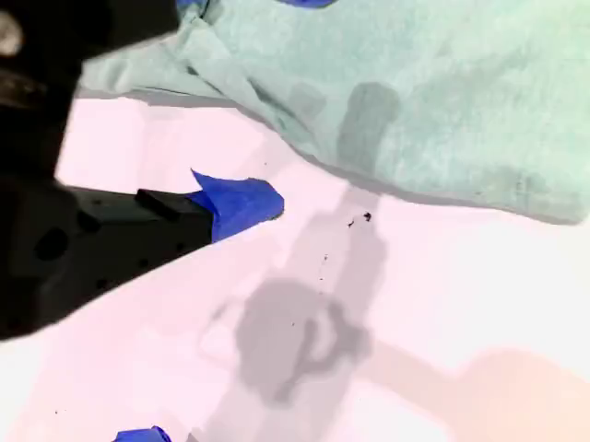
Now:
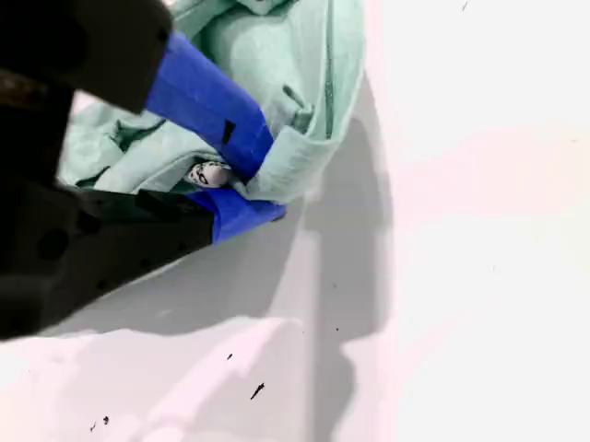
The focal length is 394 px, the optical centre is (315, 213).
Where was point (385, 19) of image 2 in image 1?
out of view
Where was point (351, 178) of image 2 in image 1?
out of view
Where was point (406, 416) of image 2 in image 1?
out of view
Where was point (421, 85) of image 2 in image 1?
out of view
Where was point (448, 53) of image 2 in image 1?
out of view
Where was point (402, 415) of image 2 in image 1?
out of view
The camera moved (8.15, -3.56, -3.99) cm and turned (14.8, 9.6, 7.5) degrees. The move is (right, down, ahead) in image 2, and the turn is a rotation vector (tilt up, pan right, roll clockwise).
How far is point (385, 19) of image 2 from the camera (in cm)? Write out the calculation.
Match in image 1: out of view, so can't triangulate
Depth by eye ≈ 15.1 cm
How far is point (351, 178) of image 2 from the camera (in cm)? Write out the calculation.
Match in image 1: out of view, so can't triangulate
Depth by eye ≈ 14.0 cm
